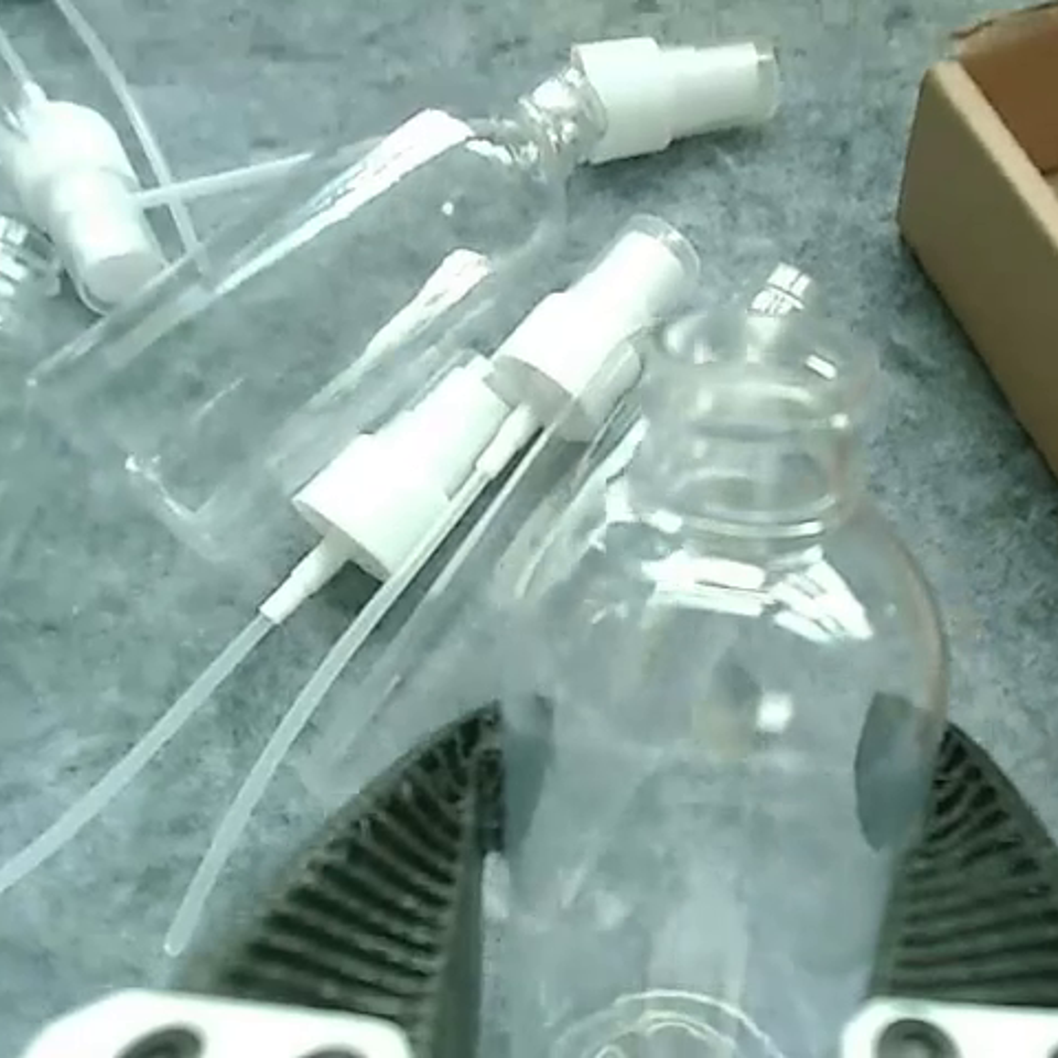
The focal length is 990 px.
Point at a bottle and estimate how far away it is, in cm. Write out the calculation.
Pixel: (272, 351)
Edge pixels: (132, 476), (641, 39)
Size in the image = √((641 − 132)² + (476 − 39)²) = 671 px
Physical size ≈ 13.4 cm
Depth = focal length × physical size ÷ size in the image = 990 × 13.4 ÷ 671 = 19.8 cm
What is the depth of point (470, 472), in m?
0.182
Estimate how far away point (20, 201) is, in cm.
21.2
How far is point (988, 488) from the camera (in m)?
0.183
